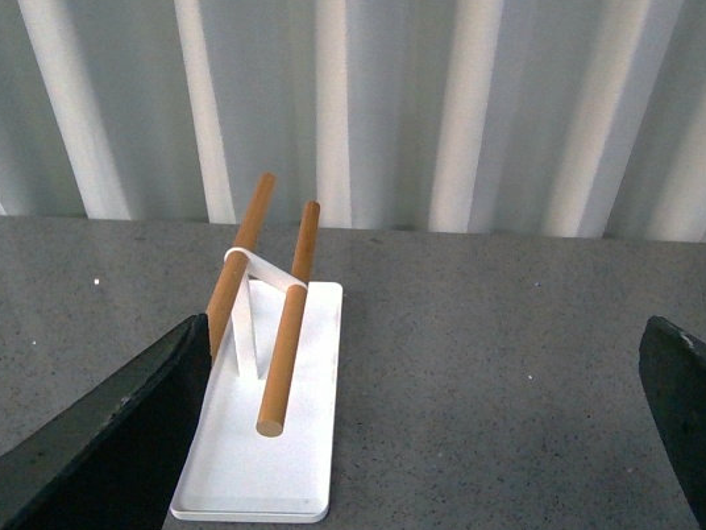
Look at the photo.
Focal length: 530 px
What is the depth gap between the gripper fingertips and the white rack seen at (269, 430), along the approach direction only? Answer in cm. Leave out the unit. 11.5
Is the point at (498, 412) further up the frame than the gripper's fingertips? no
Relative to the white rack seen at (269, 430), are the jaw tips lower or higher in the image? higher
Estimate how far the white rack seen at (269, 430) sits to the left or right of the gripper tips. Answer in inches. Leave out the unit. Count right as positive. -2.6
